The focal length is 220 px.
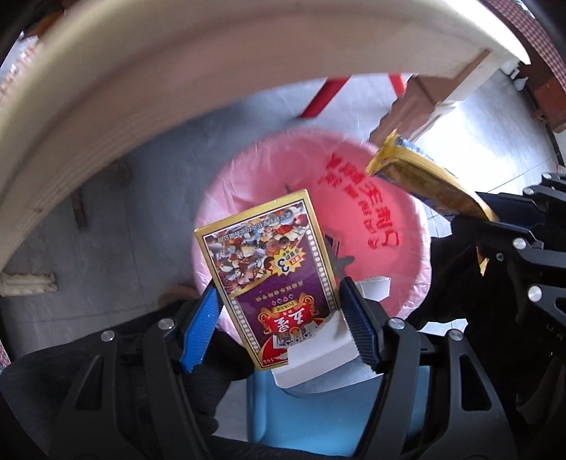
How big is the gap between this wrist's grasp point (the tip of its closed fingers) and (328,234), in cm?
28.8

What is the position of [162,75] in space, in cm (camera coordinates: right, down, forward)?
(-6.1, -7.7, 7.7)

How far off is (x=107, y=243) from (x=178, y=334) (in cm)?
62.2

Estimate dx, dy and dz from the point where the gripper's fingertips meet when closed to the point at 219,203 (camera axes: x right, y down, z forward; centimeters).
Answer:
(-6.8, -6.0, 9.4)

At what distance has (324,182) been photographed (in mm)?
315

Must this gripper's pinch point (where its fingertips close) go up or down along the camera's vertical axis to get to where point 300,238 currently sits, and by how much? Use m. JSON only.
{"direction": "up", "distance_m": 0.030}

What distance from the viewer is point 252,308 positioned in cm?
10.3

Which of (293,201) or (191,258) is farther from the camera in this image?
(191,258)

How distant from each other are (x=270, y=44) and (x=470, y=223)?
0.14 metres

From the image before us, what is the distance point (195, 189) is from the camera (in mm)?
494

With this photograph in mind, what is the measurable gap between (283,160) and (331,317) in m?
0.20

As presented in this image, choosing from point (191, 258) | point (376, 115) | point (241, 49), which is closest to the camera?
point (241, 49)

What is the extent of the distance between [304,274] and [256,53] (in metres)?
0.12

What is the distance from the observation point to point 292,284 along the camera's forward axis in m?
0.10

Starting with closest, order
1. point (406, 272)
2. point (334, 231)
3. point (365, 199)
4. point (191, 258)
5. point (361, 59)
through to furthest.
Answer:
point (361, 59), point (406, 272), point (365, 199), point (334, 231), point (191, 258)

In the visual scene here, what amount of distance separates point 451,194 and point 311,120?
50.7 cm

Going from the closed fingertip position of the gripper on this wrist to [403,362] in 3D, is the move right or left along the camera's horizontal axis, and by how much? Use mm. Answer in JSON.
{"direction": "right", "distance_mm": 38}

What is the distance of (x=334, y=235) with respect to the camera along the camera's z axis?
0.40 metres

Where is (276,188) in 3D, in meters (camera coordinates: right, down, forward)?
(-0.010, -0.058, 0.312)

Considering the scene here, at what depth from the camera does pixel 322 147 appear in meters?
0.24

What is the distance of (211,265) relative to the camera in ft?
0.33

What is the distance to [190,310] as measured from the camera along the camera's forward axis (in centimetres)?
8.2

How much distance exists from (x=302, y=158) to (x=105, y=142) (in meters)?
0.22

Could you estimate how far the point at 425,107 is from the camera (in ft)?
0.81

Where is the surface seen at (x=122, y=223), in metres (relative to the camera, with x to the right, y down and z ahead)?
(-0.445, -0.011, 0.481)

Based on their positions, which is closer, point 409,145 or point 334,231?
point 409,145

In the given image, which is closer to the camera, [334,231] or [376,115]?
[334,231]
